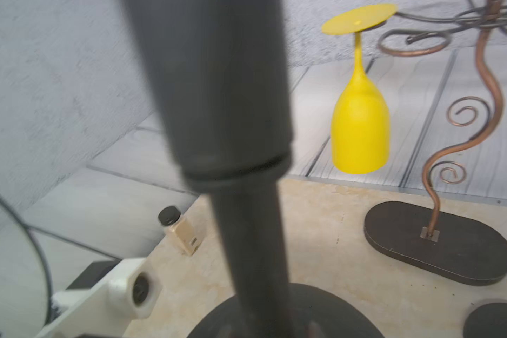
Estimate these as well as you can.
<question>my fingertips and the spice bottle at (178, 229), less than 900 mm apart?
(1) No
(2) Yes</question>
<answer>2</answer>
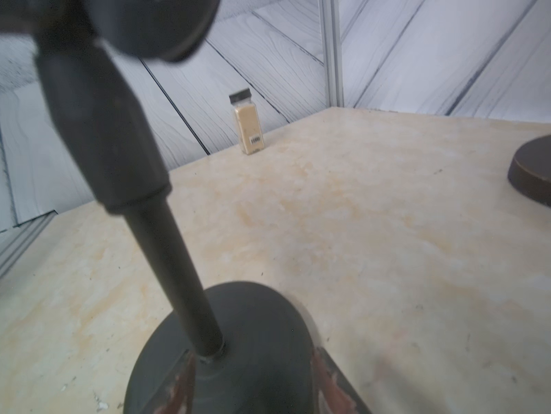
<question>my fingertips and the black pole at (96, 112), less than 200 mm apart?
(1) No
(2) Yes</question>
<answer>2</answer>
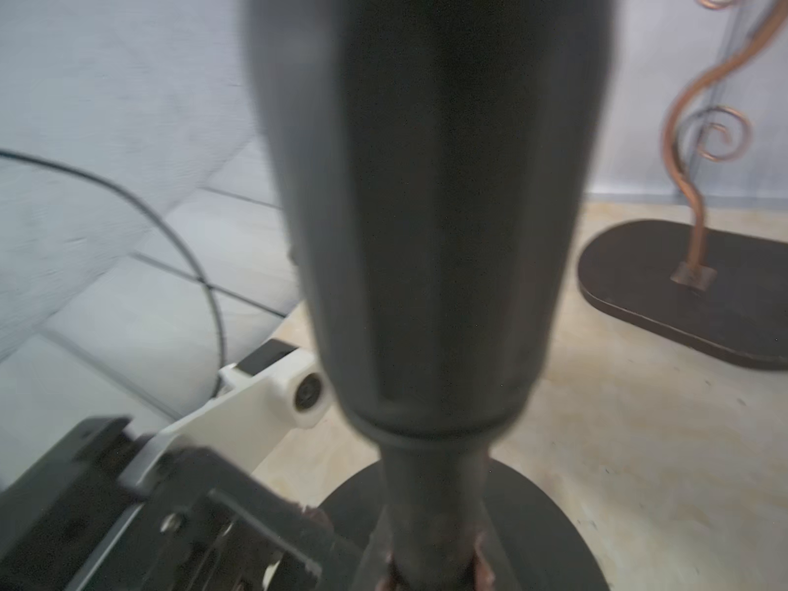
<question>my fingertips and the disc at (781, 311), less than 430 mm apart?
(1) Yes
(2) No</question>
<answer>1</answer>
